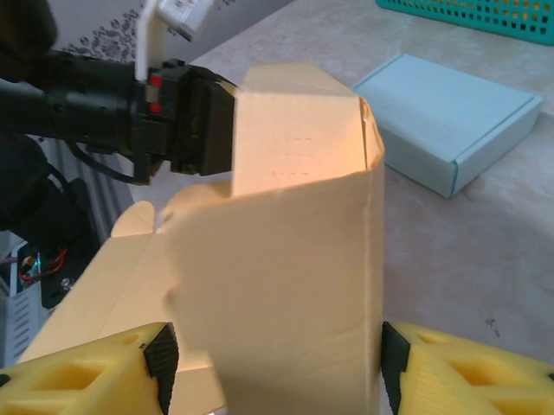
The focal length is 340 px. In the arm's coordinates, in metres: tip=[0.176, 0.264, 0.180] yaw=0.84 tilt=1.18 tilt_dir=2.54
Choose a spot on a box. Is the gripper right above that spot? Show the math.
Box: at (293, 293)
Where the gripper would land: (279, 339)
Gap right in the picture ≈ 0.011 m
Gap up in the picture ≈ 0.001 m
Picture right, in the arm's axes = (cos(yaw), sin(yaw)) = (cos(0.84), sin(0.84)) = (0.667, 0.745)
Picture up, in the arm's axes = (-sin(yaw), cos(yaw)) = (-0.745, 0.667)
Move = gap right * picture right + gap up * picture up = 0.011 * (0.667, 0.745) + 0.001 * (-0.745, 0.667) = (0.007, 0.009) m
New position = tip + move = (0.176, 0.264) + (0.007, 0.009) = (0.183, 0.273) m
Distance to move = sqrt(0.007^2 + 0.009^2) = 0.011 m
Lined up (within 0.02 m)? 0.011 < 0.02, so yes
